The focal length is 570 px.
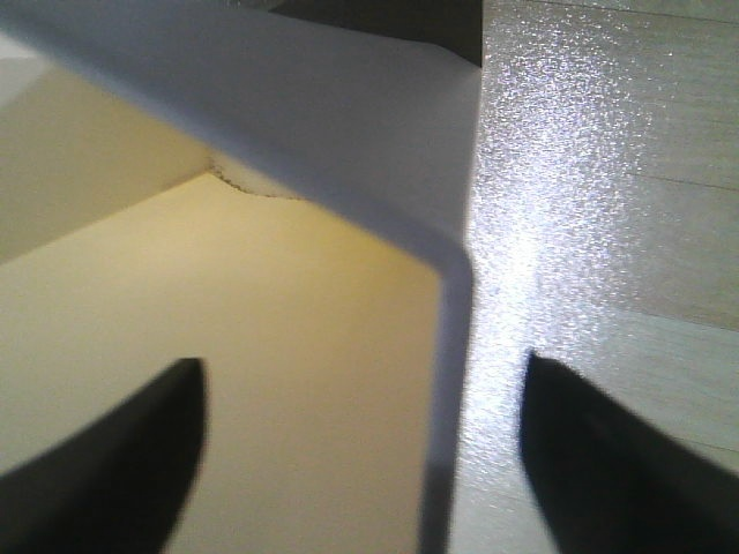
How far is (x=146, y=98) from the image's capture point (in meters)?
0.077

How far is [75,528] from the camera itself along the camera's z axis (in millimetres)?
65

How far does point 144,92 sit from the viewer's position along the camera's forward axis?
7.9 cm

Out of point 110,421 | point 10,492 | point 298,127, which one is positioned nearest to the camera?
point 10,492

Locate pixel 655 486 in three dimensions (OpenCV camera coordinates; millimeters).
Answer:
(36, 29, 73)

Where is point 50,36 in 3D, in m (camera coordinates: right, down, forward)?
(-0.043, -0.029, 0.075)

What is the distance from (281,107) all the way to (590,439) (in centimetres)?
8.4

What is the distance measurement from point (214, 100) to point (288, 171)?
3.8 centimetres

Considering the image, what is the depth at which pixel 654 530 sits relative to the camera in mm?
71

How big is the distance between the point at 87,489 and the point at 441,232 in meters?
0.054

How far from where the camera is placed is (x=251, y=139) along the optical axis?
8.9cm

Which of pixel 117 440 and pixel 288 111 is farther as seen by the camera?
pixel 288 111

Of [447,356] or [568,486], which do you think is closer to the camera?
[447,356]

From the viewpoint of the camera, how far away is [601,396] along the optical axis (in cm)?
9.8

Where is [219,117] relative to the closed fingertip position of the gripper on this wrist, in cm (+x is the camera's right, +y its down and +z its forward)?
(-2.4, -5.3, -2.9)

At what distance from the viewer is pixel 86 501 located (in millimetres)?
68

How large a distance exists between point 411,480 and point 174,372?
0.072 meters

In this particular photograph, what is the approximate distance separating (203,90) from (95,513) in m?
0.075

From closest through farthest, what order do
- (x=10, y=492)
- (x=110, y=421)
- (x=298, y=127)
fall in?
(x=10, y=492) → (x=110, y=421) → (x=298, y=127)

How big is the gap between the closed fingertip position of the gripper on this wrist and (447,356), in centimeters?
5.0

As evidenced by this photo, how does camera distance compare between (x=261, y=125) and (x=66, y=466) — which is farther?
(x=261, y=125)

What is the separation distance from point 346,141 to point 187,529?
0.584 feet

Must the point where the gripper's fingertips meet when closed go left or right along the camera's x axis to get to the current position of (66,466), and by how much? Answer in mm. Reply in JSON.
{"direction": "left", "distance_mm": 41}

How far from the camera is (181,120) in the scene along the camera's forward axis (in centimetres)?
7.8

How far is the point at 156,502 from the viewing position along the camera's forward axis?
0.091 meters

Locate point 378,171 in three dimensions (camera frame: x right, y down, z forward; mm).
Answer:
(1, -15, 99)
